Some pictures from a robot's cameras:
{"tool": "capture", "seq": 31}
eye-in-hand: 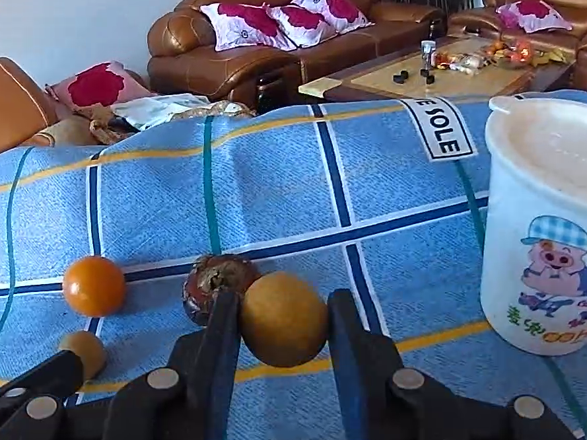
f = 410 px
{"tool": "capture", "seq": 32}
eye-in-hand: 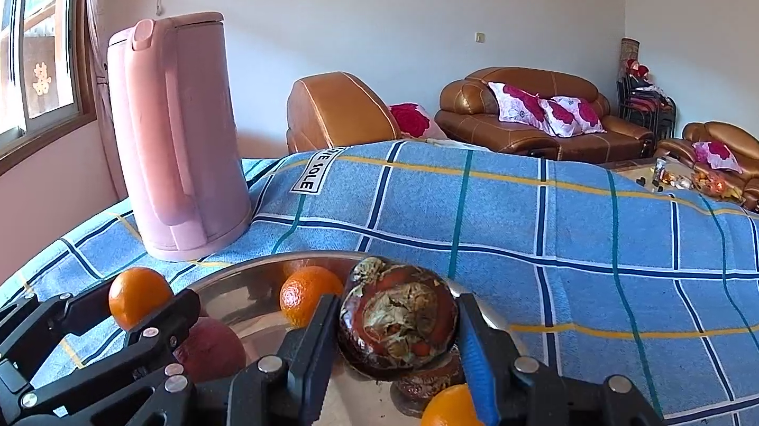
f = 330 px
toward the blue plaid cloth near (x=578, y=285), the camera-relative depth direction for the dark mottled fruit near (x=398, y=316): farther
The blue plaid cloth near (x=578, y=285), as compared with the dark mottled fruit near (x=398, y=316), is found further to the right in the image.
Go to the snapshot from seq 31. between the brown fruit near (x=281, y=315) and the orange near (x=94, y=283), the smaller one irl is the brown fruit.
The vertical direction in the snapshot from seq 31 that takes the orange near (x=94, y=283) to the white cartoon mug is up.
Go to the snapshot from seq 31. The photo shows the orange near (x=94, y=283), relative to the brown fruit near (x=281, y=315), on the left.
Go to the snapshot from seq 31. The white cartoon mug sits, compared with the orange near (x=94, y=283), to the right in the photo.
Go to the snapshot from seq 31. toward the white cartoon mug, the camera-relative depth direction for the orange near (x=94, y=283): closer
